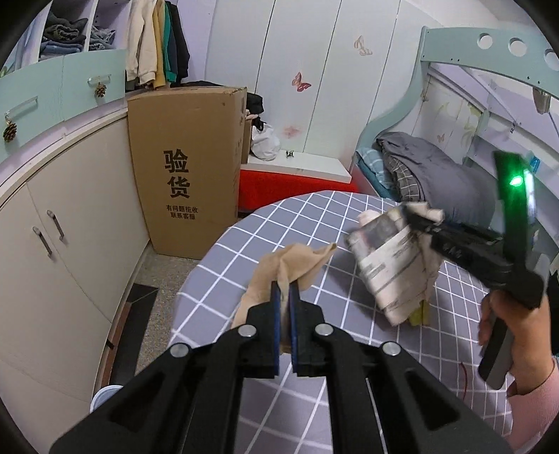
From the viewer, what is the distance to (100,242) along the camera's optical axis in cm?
59.6

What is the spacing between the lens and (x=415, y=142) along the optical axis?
1.171m

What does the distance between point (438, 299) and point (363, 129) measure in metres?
1.413

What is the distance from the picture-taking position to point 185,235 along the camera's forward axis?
38.77 inches

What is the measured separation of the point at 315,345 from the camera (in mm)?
69

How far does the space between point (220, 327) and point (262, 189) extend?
112.2 centimetres

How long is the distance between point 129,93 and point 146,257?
85.0 centimetres

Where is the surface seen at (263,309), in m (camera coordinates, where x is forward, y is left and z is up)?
(0.090, 0.007, -0.036)

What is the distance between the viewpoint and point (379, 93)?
3.808 feet

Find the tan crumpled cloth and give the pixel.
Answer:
(291,265)

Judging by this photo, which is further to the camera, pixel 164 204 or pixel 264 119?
pixel 264 119

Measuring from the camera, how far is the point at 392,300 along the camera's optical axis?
196mm

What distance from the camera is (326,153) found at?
1.469m

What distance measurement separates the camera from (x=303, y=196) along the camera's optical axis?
364 mm

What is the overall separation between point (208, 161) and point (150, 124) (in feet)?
0.922

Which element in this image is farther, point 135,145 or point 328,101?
point 328,101

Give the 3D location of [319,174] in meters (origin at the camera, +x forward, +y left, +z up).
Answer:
(1.247, -0.233, 0.311)

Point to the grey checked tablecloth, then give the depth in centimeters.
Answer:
(326,223), 31.7 centimeters

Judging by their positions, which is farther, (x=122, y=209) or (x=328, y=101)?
(x=328, y=101)
